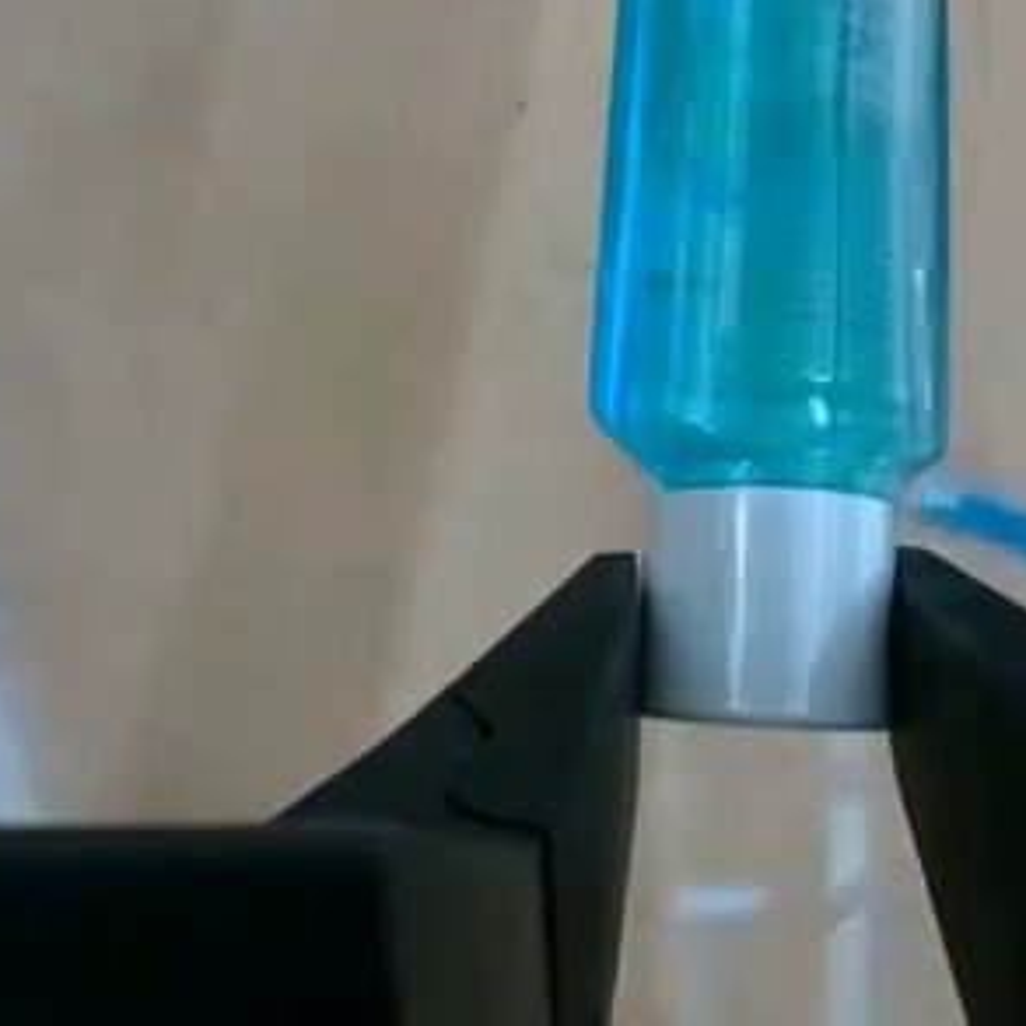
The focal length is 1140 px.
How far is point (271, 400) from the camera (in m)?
0.25
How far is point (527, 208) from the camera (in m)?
0.31
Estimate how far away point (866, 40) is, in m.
0.10
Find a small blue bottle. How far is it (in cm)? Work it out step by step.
Pixel: (768, 292)
Edges: (600, 259), (947, 259)
Apparent size = 947 - 600 = 347 px
Real size ≈ 3.1 cm
Depth = focal length * real size / apparent size = 1140 * 3.1 / 347 = 10.2 cm
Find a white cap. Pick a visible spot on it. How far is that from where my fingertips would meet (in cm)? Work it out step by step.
Where the fingertips would meet: at (756, 593), depth ≈ 10.9 cm
White cap: at (775, 555), depth ≈ 9.2 cm
Forward = object depth - fingertip depth = 9.2 - 10.9 = -1.7 cm
Right of the fingertips ≈ 0.0 cm
Down from the fingertips ≈ -0.6 cm
Distance = sqrt(forward^2 + right^2 + down^2) = sqrt((-1.7)^2 + 0.0^2 + (-0.6)^2) = 1.8 cm
